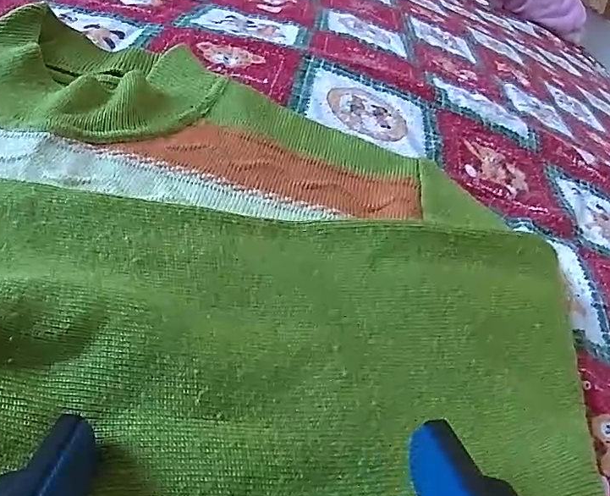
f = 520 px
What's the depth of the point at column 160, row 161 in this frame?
20.2 centimeters
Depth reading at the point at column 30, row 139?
18.6 centimeters
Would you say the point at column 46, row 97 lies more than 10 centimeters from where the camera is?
yes
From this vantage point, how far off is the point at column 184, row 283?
13.9 centimeters
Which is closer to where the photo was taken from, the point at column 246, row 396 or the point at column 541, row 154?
the point at column 246, row 396
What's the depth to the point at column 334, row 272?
16.3 centimeters
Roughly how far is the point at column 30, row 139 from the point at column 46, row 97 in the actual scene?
3.4 centimeters
